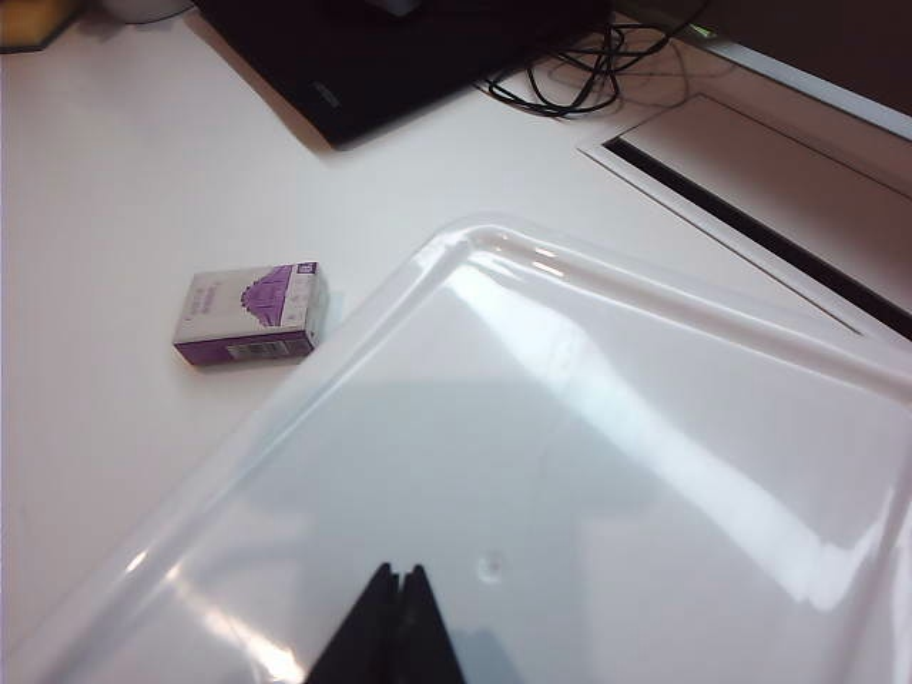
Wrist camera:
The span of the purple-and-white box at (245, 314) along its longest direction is 3.1 inches.
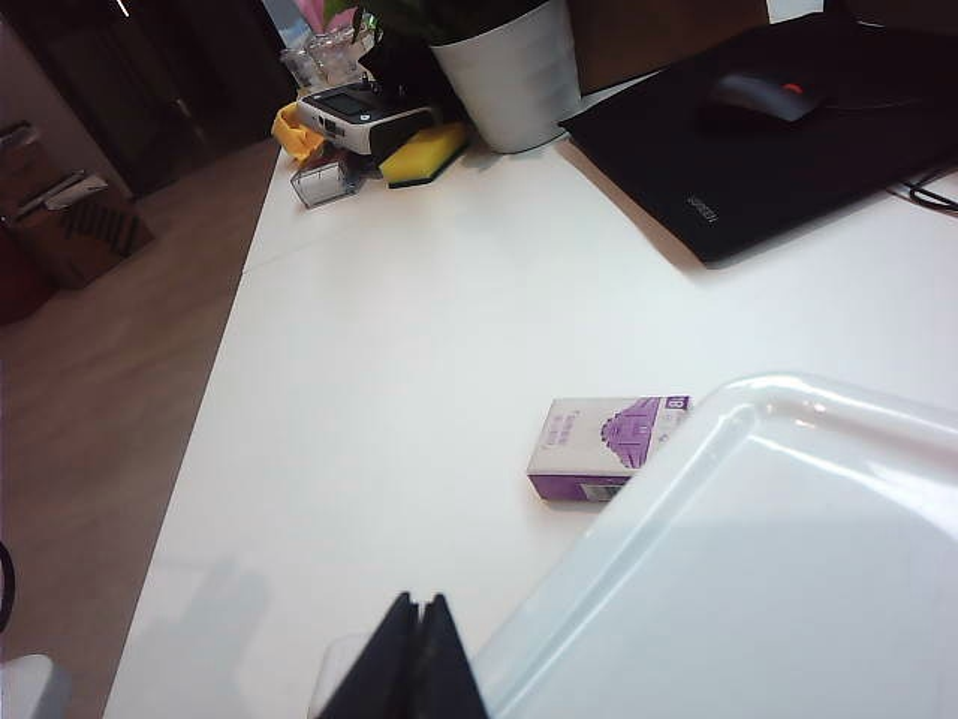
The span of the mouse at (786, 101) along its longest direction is 3.3 inches.
